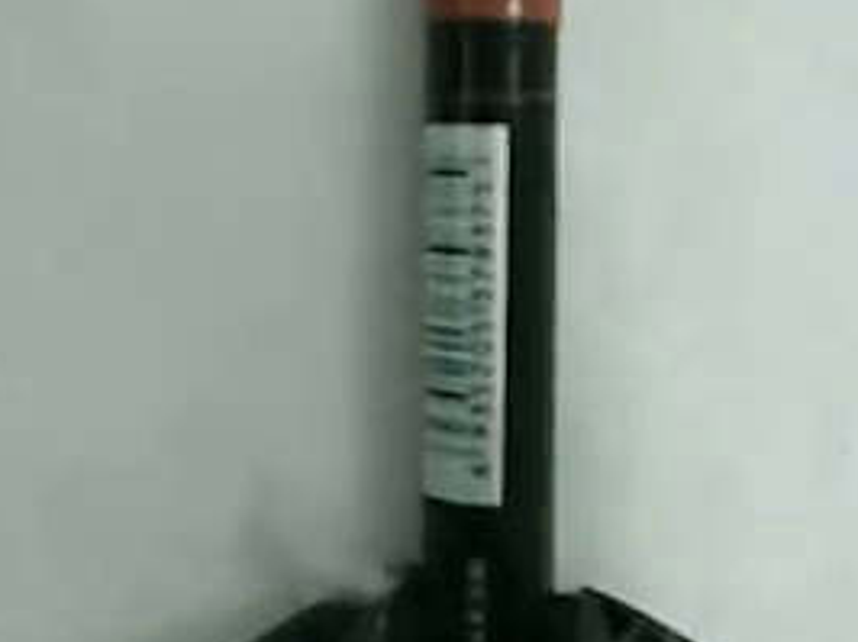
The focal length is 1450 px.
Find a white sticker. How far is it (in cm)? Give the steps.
Location: (469, 308)
Edge pixels: (464, 124), (464, 504)
Size in pixels = 504 - 124 = 380 px
True size: about 3.3 cm
Distance from the camera = focal length * true size / size in pixels = 1450 * 3.3 / 380 = 12.6 cm
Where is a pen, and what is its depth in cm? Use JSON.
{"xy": [498, 50], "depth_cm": 12.5}
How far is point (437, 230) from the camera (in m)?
0.13
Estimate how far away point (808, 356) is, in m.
0.14
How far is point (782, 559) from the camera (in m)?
0.15
